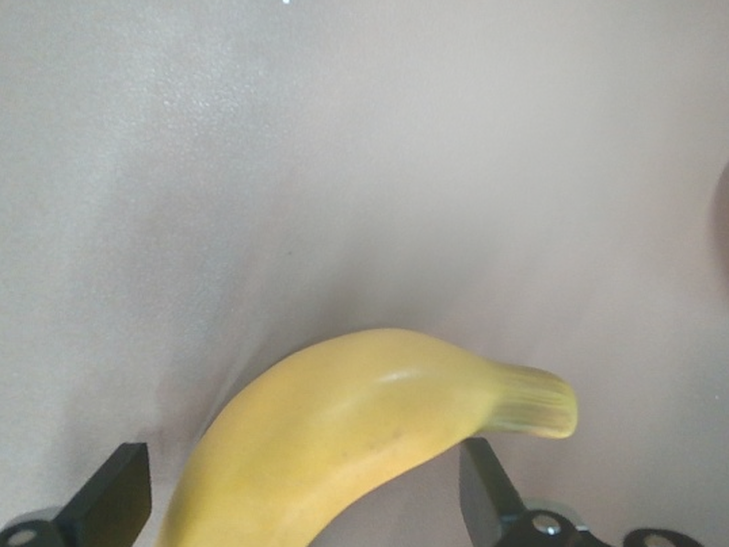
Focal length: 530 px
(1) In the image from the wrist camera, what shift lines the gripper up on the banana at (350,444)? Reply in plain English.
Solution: Centering the claw on the banana at (350,444) means moving it 0.5 inches to the right and 0.8 inches up.
